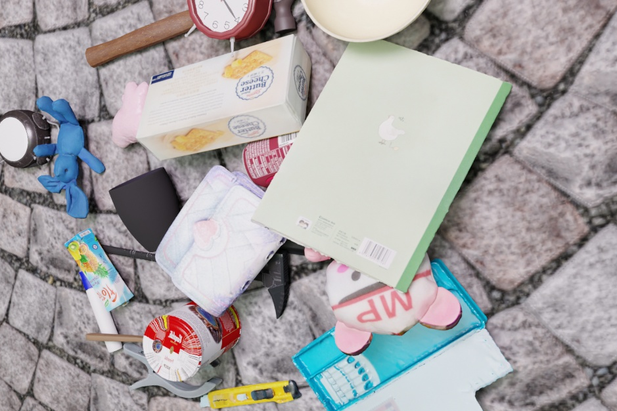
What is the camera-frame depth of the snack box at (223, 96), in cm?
73.7
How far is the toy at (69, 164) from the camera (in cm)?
89.7
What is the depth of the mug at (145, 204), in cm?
84.3
